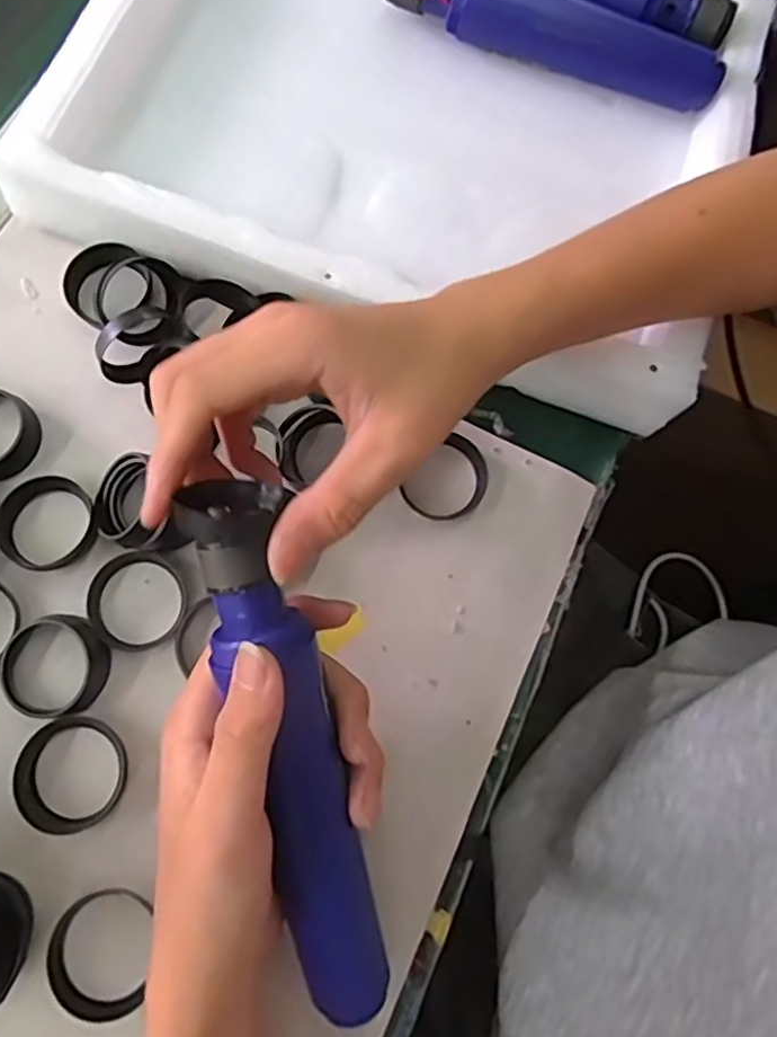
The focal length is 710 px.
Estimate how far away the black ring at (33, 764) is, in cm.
29.6
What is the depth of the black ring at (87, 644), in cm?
31.1
